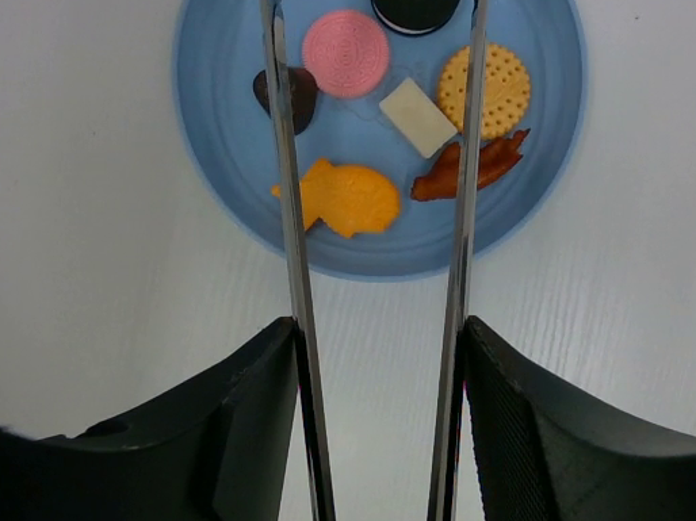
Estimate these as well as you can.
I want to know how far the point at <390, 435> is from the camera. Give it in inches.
11in
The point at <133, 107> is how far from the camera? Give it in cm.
28cm
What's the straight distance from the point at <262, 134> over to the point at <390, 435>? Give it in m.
0.17m
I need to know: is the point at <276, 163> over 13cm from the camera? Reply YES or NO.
YES
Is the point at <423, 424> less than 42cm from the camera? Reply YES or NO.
YES
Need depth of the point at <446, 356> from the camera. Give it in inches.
11in
